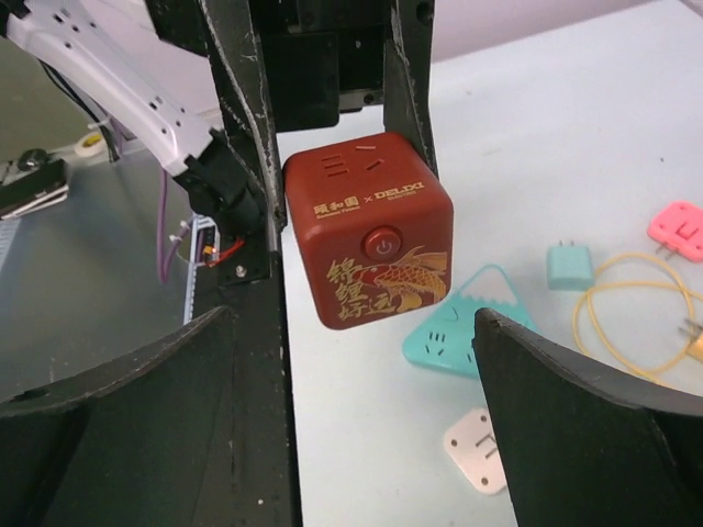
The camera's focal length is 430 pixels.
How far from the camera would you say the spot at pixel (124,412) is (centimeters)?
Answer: I'd estimate 8.1 cm.
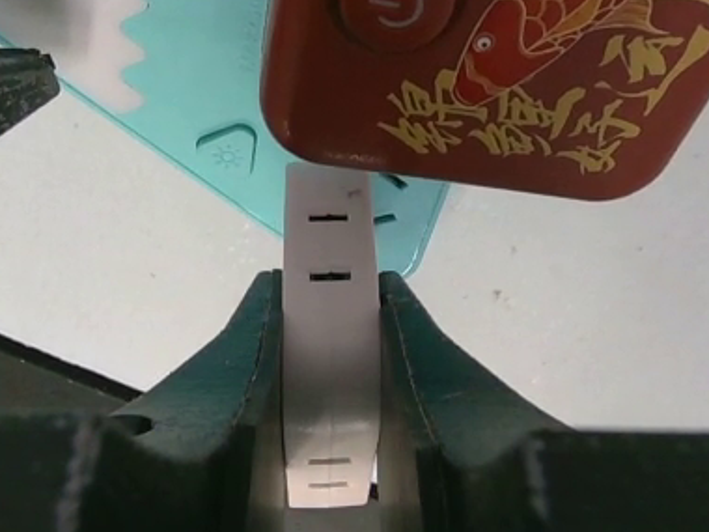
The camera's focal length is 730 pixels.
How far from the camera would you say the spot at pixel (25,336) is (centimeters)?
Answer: I'd estimate 31.0 cm.
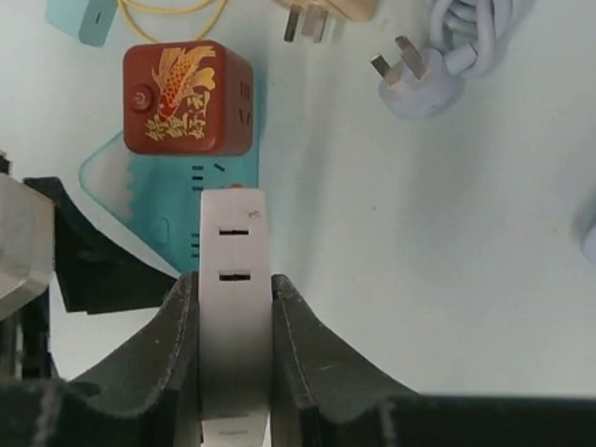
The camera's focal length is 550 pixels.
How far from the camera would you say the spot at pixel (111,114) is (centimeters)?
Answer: I'd estimate 40.6 cm.
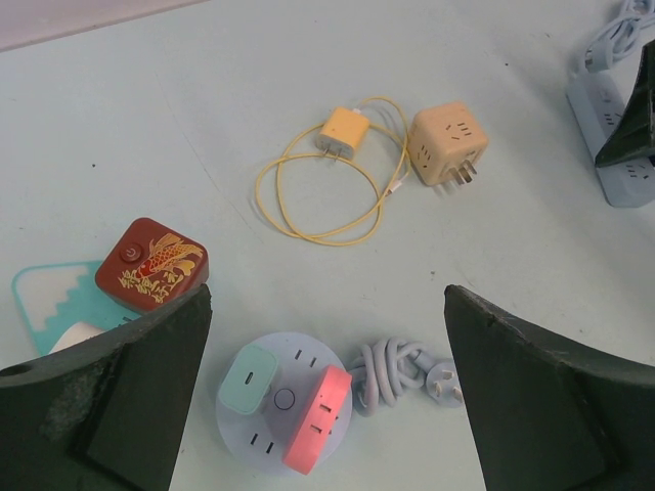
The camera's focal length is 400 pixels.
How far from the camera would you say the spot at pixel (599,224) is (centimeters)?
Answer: I'd estimate 41.7 cm.
